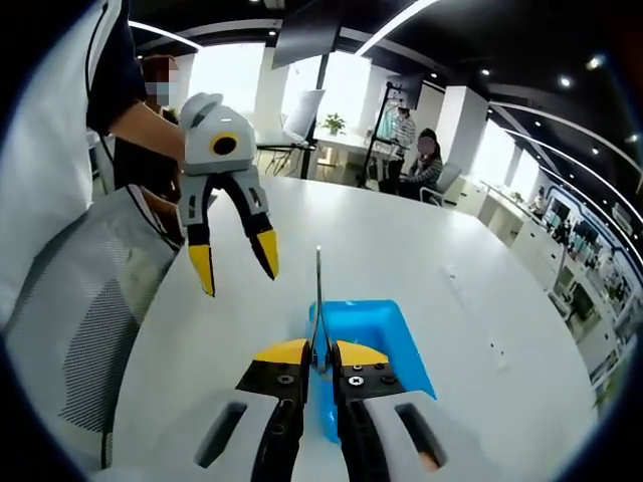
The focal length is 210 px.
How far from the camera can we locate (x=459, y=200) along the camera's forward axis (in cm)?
300.2

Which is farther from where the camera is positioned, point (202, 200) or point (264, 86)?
point (264, 86)

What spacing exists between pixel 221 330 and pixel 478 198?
3.19 meters

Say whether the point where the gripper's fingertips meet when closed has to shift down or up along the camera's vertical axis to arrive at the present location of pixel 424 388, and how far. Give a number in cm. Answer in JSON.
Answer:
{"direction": "down", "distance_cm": 9.7}

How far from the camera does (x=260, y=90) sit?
3.15 metres

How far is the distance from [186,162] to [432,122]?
15.243ft

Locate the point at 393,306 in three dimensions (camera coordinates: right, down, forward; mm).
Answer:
(96, 84, 272)

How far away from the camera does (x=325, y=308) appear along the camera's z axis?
252 millimetres

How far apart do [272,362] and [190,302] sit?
250mm

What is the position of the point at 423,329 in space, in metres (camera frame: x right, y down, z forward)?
(0.165, 0.139, 0.303)

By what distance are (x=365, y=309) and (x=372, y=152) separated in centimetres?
207.3

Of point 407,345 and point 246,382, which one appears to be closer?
point 246,382

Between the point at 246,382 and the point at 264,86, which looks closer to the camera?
the point at 246,382

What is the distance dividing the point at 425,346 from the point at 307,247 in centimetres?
28.8

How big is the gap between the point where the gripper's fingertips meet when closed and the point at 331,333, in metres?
0.16

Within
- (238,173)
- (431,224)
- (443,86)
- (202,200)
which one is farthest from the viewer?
(443,86)

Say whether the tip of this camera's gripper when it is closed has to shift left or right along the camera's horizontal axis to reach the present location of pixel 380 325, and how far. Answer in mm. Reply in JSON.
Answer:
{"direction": "right", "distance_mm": 79}

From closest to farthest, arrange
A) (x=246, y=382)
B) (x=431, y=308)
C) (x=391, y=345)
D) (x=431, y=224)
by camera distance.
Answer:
(x=246, y=382) → (x=391, y=345) → (x=431, y=308) → (x=431, y=224)

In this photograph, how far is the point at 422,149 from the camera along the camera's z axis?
180.0cm

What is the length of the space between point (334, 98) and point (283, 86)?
1.00 metres

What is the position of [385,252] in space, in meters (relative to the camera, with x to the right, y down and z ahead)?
(0.141, 0.015, 0.469)

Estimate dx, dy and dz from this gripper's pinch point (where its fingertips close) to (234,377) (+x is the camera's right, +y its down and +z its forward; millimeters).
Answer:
(-106, 89, 69)

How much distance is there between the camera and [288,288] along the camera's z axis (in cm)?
32.9

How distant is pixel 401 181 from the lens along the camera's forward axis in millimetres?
2050

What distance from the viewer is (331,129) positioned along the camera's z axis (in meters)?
2.71

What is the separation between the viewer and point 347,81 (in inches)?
120.17

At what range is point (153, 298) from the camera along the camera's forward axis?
0.26 meters
